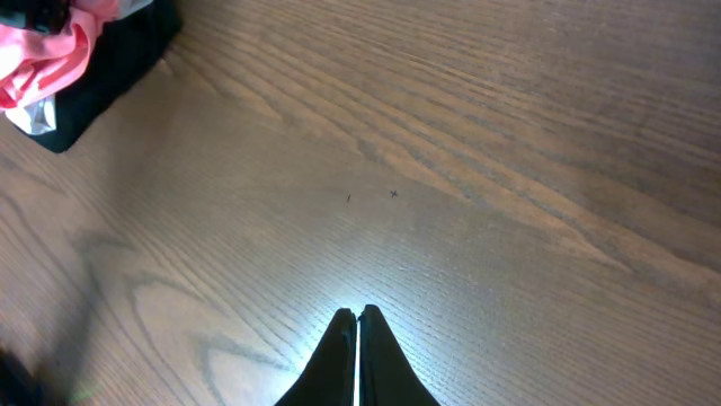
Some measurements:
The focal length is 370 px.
### For this image, determine the depth of the spot at pixel x=625, y=264. A rough figure will do.
approximately 0.23 m

### I want the one farther from the camera, the spot at pixel x=528, y=184 or the spot at pixel x=73, y=33.
the spot at pixel x=73, y=33

### Range to the spot at pixel x=203, y=257? A rough figure will do.
approximately 0.35 m

